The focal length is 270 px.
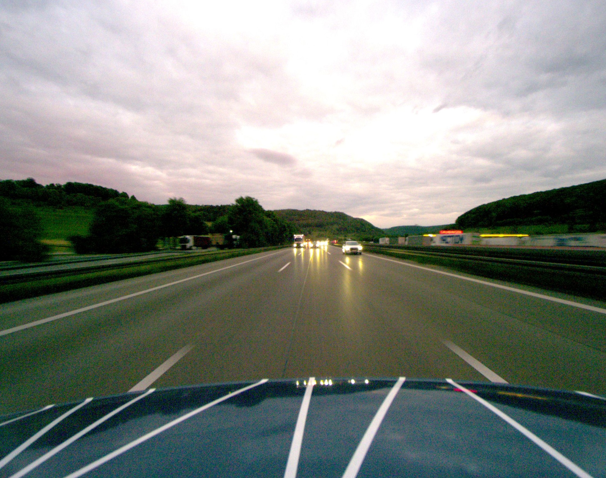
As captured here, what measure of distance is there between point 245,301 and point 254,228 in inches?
2285

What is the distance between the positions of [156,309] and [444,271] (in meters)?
12.4

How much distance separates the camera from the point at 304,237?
77.4 metres

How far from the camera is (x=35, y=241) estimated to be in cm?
3704

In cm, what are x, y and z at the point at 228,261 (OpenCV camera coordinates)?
(-671, 209, 2451)

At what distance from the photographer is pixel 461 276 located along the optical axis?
11172 millimetres

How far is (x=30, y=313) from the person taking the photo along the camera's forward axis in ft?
23.6

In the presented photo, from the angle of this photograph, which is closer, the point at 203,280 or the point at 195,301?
the point at 195,301

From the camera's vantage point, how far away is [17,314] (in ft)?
23.6

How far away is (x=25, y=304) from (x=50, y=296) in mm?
1338

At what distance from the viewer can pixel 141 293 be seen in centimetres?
963

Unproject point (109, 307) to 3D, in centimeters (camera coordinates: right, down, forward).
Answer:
(-541, 192, 768)

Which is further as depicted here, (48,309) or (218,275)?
(218,275)

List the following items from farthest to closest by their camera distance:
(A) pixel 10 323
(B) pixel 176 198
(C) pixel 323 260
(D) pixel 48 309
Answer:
(B) pixel 176 198 > (C) pixel 323 260 > (D) pixel 48 309 > (A) pixel 10 323

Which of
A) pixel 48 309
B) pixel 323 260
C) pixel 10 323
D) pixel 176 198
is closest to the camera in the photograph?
pixel 10 323

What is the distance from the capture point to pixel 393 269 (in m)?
14.7

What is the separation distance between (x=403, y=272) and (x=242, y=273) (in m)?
8.55

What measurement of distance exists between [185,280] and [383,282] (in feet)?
29.3

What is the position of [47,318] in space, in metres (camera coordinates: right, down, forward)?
(-6.17, 1.93, 6.65)

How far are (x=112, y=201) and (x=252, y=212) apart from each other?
109 feet

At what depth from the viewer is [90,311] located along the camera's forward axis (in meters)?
7.18

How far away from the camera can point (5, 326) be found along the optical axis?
19.9ft
